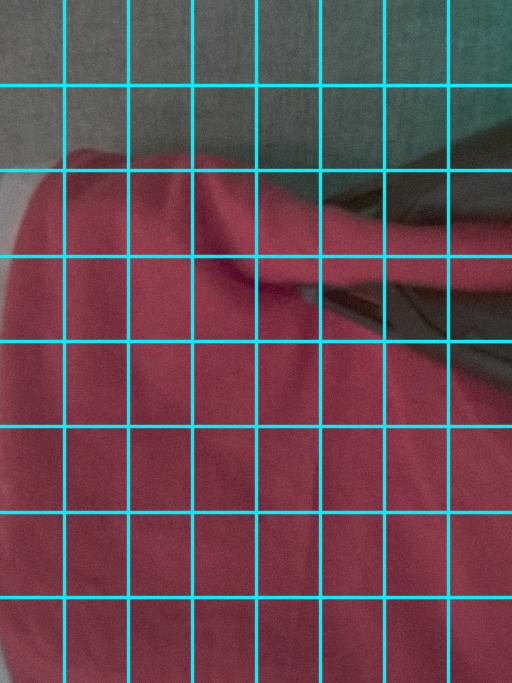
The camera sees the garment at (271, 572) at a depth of 11.6 cm.
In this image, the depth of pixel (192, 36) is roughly 11.4 cm.
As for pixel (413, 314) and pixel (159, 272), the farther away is pixel (159, 272).
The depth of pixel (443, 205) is 6.6 cm.
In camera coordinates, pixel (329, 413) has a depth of 10.6 cm.
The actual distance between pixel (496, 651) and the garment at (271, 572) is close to 4.4 cm.
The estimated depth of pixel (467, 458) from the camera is 9.4 cm.
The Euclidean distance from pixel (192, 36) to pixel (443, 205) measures 8.1 cm.
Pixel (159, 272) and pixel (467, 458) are 6.4 cm apart.
